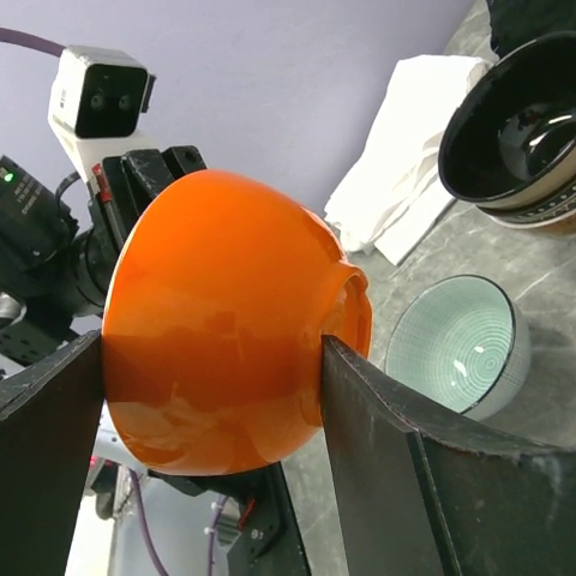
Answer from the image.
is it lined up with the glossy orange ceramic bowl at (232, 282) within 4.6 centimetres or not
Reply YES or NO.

YES

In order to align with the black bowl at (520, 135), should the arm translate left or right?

right

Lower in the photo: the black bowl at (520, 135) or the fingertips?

the fingertips

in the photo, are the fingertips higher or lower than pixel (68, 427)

higher

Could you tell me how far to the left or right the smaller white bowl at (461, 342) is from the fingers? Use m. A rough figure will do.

0.19 metres right

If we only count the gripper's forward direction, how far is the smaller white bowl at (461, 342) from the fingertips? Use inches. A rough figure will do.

5 inches

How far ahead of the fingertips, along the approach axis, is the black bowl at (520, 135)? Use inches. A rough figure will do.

8 inches

